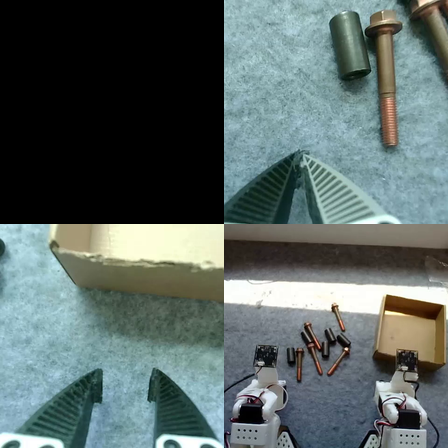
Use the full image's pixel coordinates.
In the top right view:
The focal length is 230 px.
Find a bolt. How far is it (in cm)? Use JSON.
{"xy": [385, 77], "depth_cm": 12.8}
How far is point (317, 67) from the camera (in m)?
0.138
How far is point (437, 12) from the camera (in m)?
0.127
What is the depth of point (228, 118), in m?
0.137
